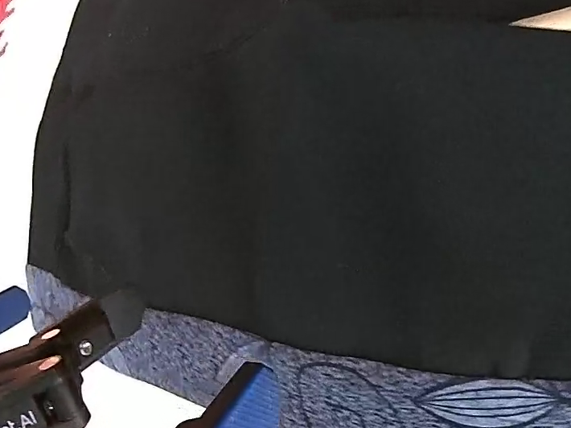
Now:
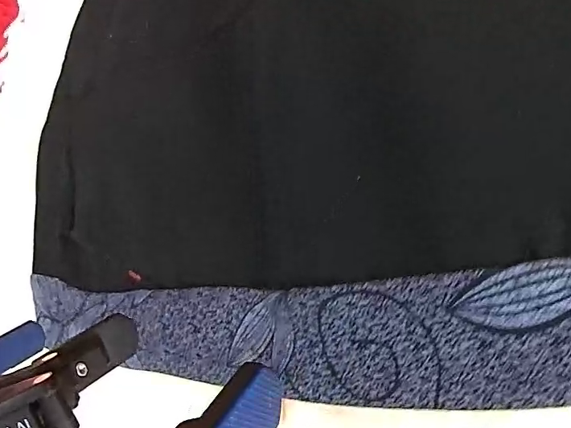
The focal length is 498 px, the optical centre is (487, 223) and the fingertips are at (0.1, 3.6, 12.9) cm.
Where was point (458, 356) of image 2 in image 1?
out of view
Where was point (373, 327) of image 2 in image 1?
[346, 397]
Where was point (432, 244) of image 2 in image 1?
[407, 337]
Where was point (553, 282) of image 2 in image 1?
[512, 400]
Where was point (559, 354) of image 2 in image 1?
out of view
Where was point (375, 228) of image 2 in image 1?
[355, 311]
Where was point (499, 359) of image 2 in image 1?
out of view
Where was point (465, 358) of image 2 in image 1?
out of view
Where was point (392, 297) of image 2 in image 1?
[365, 378]
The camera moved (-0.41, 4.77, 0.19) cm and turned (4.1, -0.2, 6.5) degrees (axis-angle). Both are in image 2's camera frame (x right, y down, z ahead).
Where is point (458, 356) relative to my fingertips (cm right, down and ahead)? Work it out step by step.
Same point in image 1: out of view, so can't triangulate
Depth: about 16.1 cm
Right of the camera = (x - centre x) * depth / focal length = (458 - 487) * 16.1 / 498 = -0.9 cm
Down from the camera = (y - centre y) * depth / focal length = (356 - 223) * 16.1 / 498 = 4.3 cm
From the fingertips = (right, down, depth) - fingertips = (-0.9, 4.3, 16.1) - (0.1, 3.6, 12.9) = (-1.0, 0.7, 3.2) cm
Would the fingertips close on that exact spot? no
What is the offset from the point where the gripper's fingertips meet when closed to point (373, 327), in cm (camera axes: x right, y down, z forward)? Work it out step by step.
Same point in image 1: (346, 397)
Lens distortion: too large to triangulate
Depth: about 16.9 cm
Right of the camera: about -4.0 cm
Down from the camera: about 3.7 cm
From the fingertips = (right, down, depth) - fingertips = (-4.0, 3.7, 16.9) - (0.1, 3.6, 12.9) = (-4.1, 0.1, 4.0) cm
Would the fingertips close on that exact spot? no
